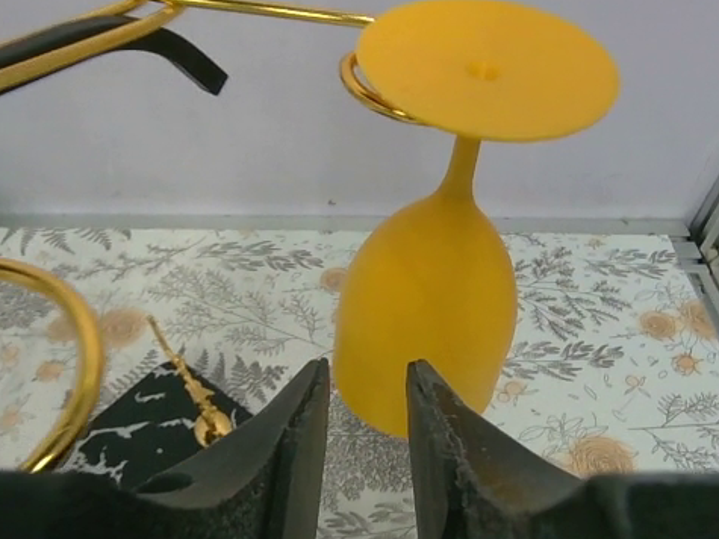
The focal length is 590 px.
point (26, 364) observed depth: 17 inches
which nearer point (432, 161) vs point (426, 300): Point (426, 300)
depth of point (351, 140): 20 inches
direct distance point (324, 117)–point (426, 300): 13 inches
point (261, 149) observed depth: 21 inches
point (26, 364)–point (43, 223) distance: 6 inches
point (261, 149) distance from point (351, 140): 3 inches
